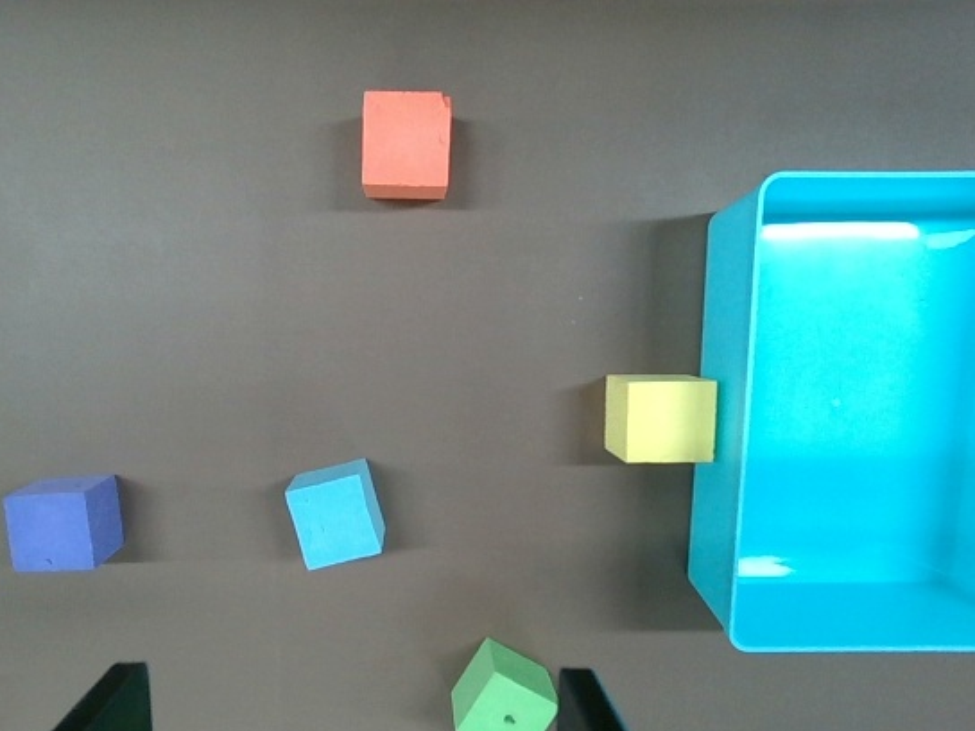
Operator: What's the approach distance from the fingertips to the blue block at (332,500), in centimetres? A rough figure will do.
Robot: Roughly 35 cm ahead of the tips.
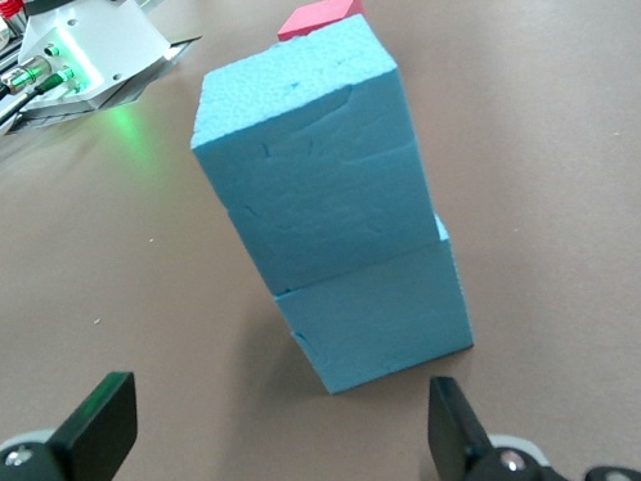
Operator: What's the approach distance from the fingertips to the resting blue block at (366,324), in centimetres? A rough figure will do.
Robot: Roughly 2 cm ahead of the tips.
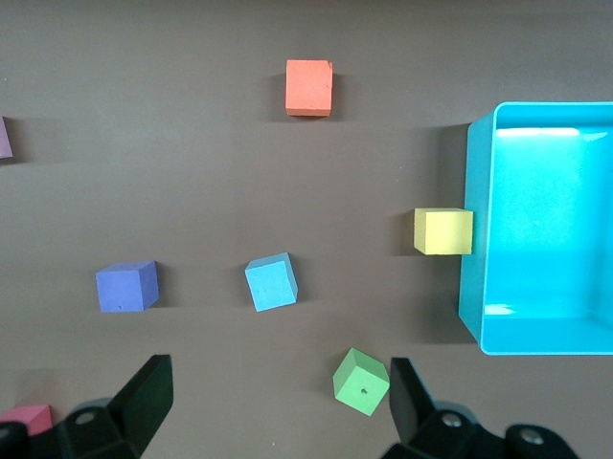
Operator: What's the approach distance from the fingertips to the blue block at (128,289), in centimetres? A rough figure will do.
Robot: Roughly 35 cm ahead of the tips.
